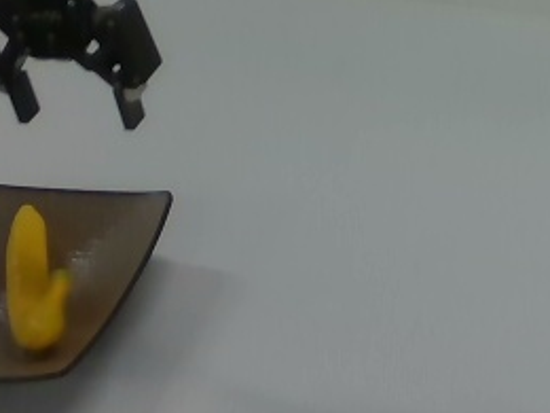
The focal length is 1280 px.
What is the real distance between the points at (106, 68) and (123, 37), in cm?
3.6
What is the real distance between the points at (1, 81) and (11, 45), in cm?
4.4
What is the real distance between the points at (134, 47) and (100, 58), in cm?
3.2
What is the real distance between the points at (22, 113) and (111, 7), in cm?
13.5
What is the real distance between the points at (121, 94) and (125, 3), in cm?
7.1
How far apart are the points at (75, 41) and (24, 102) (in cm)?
9.5
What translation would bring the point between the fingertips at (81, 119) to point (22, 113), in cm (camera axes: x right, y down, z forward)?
-4.5, -0.5, 0.1
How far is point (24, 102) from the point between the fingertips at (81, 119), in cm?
4.6
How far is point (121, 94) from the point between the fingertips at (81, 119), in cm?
5.9
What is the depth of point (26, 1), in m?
0.878
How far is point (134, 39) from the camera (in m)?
0.909
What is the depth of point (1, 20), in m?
0.927
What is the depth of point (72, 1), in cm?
89.6
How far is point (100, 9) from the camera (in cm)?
90.7
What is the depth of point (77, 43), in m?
0.916
